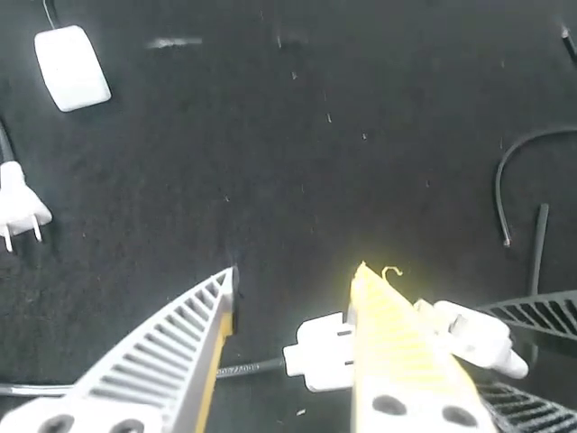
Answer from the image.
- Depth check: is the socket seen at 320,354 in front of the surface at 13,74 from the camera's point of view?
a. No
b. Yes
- b. Yes
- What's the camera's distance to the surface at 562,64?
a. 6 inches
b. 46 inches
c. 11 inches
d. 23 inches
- c. 11 inches
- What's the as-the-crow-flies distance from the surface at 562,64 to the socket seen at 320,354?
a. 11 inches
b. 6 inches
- a. 11 inches
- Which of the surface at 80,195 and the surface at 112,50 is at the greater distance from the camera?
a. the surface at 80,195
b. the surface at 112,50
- b. the surface at 112,50
